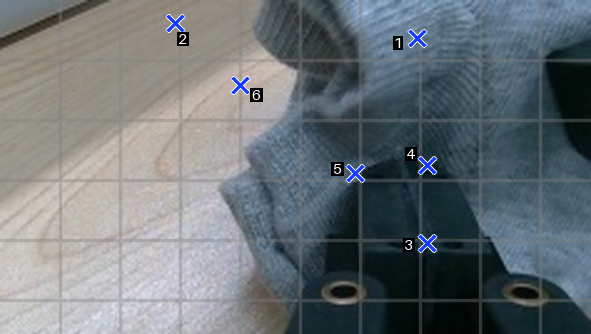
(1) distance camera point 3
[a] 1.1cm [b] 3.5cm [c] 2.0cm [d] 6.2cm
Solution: d
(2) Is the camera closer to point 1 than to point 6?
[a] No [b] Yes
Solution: b
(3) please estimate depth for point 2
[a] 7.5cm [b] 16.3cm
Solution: b
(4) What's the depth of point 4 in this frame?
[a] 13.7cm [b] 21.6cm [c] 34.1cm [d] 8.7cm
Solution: d
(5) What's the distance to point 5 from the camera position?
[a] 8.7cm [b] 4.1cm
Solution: a
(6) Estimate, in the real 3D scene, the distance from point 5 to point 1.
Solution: 2.4cm
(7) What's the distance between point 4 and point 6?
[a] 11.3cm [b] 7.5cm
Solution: b
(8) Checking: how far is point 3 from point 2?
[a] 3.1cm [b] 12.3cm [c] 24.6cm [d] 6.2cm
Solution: b
